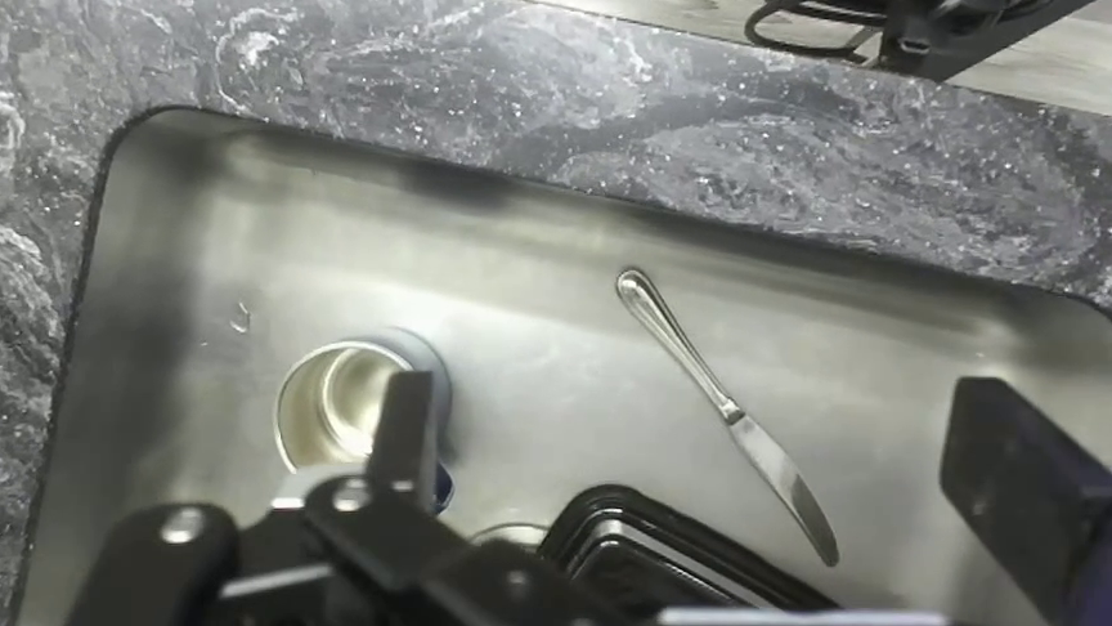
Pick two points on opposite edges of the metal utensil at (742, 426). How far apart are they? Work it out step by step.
Real size ~ 22.5 cm
Edges: (622, 271), (838, 550)
Apparent size = sqrt((838 - 622)**2 + (550 - 271)**2) = 353 px
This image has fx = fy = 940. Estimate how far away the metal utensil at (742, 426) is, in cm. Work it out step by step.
Depth = focal length * real size / apparent size = 940 * 22.5 / 353 = 59.9 cm
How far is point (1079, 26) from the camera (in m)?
1.192
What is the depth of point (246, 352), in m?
0.625
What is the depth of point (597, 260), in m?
0.603
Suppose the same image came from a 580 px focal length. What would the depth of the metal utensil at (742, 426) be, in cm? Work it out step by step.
Depth = focal length * real size / apparent size = 580 * 22.5 / 353 = 37.0 cm
